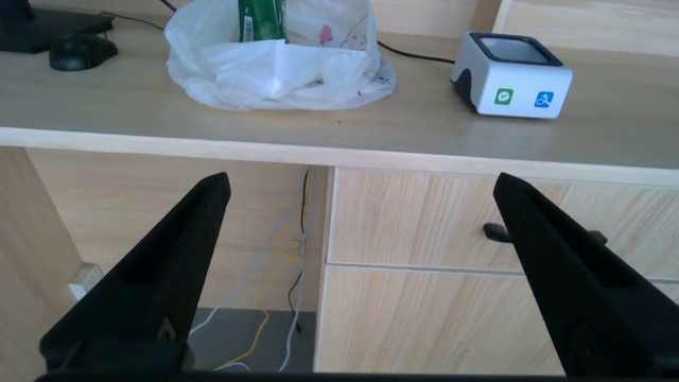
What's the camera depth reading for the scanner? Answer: 0.35 m
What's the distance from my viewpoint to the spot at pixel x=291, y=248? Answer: 1.00 m
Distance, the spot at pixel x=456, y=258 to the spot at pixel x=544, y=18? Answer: 0.61 m
